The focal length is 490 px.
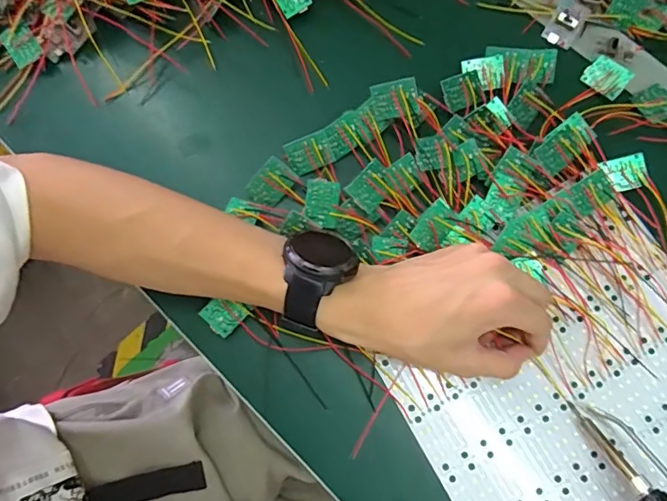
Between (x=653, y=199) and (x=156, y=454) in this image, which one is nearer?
(x=653, y=199)

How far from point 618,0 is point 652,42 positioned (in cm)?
5.6

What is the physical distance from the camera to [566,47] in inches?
16.42

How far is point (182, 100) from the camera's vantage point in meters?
0.421

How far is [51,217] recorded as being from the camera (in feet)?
1.059

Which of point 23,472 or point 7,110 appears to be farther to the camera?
point 7,110

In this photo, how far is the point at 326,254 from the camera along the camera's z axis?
13.00 inches

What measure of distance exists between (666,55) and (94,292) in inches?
43.93

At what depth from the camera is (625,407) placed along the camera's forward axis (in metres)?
0.346

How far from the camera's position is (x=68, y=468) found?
0.394 meters

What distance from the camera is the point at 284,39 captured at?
426 millimetres

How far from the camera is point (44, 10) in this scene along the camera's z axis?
0.413m

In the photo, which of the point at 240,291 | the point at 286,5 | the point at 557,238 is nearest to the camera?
the point at 240,291

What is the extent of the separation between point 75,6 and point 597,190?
0.442 meters

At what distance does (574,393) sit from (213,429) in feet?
1.008

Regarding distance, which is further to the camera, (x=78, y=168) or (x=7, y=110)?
(x=7, y=110)

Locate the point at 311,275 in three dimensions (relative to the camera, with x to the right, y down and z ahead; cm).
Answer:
(-1.3, 1.5, 29.9)

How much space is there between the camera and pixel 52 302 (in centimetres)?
112.7

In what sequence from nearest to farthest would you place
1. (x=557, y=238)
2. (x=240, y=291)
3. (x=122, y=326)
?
(x=240, y=291) → (x=557, y=238) → (x=122, y=326)

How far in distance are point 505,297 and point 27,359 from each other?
1157mm

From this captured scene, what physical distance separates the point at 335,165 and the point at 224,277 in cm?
14.3

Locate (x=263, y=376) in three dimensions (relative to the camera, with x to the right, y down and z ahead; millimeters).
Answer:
(-51, 93, 367)

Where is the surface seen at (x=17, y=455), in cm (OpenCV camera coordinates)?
(-23.5, 15.2, 37.6)
